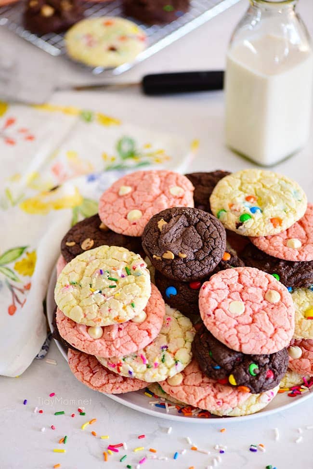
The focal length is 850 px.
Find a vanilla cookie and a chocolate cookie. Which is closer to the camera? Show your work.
Vanilla cookie: pixel (258, 202), depth ≈ 64.6 cm
Chocolate cookie: pixel (238, 364), depth ≈ 56.9 cm
Comparison: 56.9 < 64.6
Answer: chocolate cookie
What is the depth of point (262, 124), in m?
0.78
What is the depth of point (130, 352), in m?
0.57
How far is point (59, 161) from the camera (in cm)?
84.6
